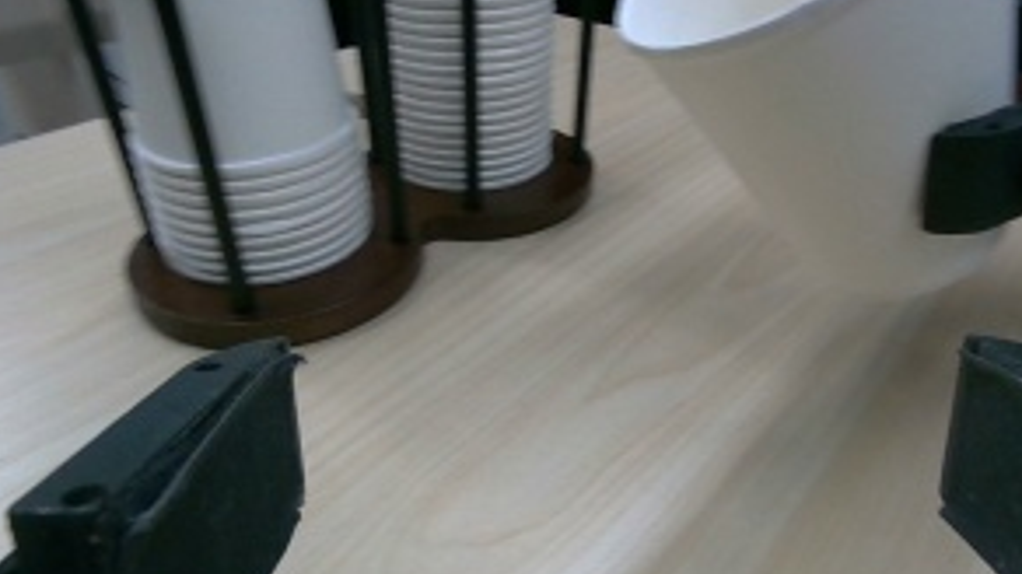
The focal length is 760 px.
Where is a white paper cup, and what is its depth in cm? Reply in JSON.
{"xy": [813, 12], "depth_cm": 12.8}
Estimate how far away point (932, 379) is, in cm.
25.2
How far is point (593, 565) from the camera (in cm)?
18.6
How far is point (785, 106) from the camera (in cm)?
14.5
